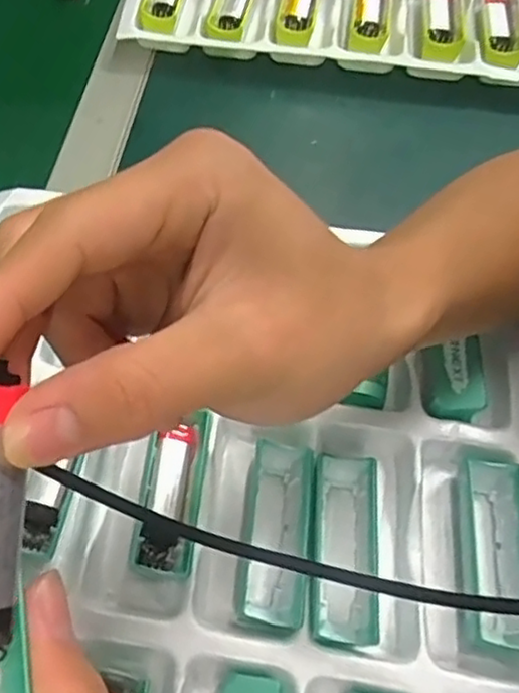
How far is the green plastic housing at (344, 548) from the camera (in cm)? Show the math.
Endpoints: (344, 457), (344, 648)
Real size ≈ 8.9 cm
Size in pixels = 648 - 457 = 191 px
Focal length ≈ 690 px
Depth = focal length · real size / size in pixels = 690 · 8.9 / 191 = 32.2 cm
